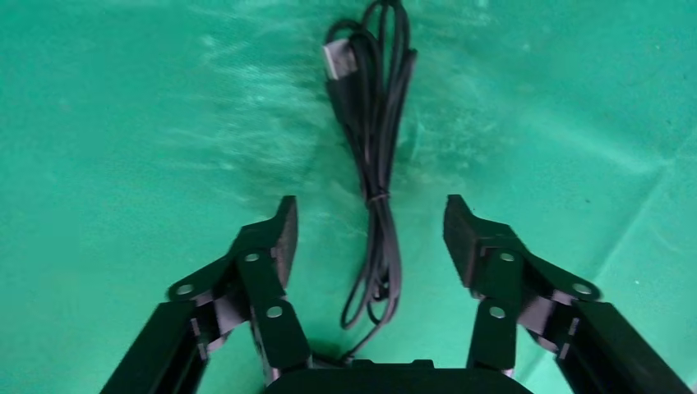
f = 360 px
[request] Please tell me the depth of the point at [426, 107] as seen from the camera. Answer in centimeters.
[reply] About 16.4 cm from the camera.
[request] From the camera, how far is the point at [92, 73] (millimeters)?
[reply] The point at [92, 73] sits about 135 mm away.
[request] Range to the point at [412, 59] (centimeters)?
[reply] The point at [412, 59] sits about 14.8 cm away.
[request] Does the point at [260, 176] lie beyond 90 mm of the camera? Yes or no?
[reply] Yes.
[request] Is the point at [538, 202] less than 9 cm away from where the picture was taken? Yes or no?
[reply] No.
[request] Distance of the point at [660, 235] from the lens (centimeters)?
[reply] It's 22.4 cm away.
